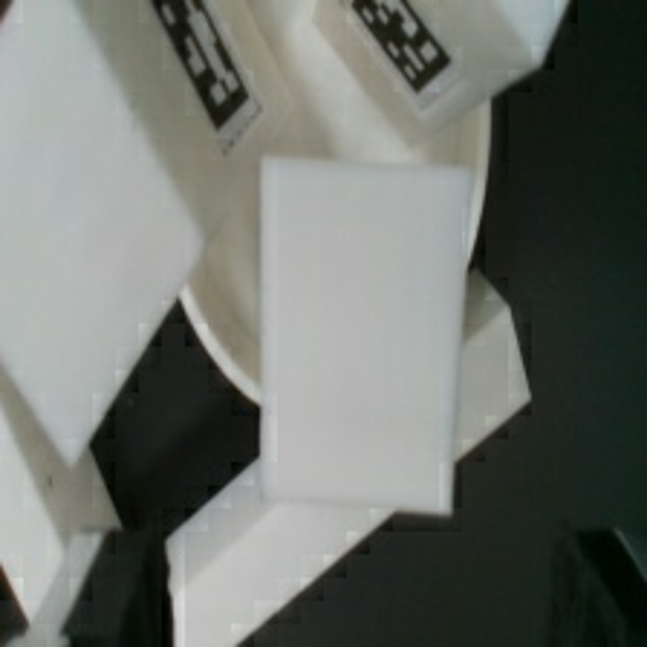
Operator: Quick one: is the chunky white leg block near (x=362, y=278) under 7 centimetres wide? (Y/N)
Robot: Y
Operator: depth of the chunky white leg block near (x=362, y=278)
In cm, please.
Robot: About 8 centimetres
